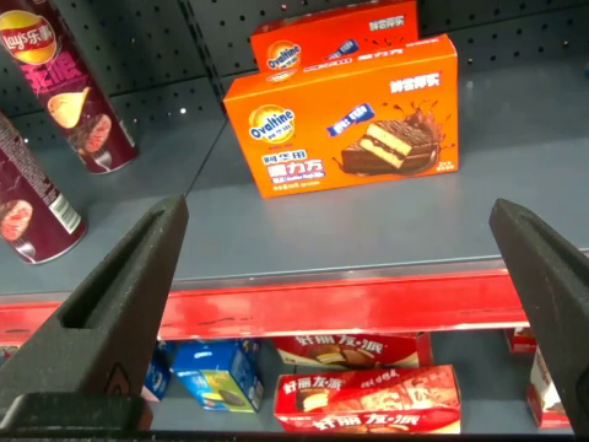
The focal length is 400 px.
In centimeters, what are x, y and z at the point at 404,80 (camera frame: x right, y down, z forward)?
(8.2, -10.6, 29.7)

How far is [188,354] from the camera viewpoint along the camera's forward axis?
606 millimetres

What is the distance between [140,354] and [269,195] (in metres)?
0.293

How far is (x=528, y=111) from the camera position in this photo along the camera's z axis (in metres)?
0.382

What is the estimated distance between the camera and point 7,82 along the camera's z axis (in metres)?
0.558

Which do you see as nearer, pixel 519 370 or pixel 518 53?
pixel 518 53

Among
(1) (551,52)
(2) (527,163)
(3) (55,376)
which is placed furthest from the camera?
(1) (551,52)

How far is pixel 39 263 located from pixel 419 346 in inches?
18.20

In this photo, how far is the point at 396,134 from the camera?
12.89 inches

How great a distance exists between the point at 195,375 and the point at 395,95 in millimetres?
478

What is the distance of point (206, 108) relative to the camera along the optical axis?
542mm

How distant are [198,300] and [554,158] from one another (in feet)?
1.007

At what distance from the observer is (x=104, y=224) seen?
419 millimetres

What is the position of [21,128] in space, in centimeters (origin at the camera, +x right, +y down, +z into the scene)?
(-39.7, -13.5, 60.4)

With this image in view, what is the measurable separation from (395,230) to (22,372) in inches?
10.47

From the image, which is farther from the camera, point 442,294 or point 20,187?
point 20,187

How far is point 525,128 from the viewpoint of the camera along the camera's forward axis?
36.2 centimetres

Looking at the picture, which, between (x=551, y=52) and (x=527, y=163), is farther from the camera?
(x=551, y=52)

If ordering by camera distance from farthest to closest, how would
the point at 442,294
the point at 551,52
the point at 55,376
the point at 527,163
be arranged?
1. the point at 551,52
2. the point at 527,163
3. the point at 442,294
4. the point at 55,376

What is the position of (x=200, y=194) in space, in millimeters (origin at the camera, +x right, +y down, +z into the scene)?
(-94, -27, 414)

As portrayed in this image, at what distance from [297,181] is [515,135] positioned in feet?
0.668

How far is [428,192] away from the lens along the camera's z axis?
1.078 ft

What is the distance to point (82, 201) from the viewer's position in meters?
0.467
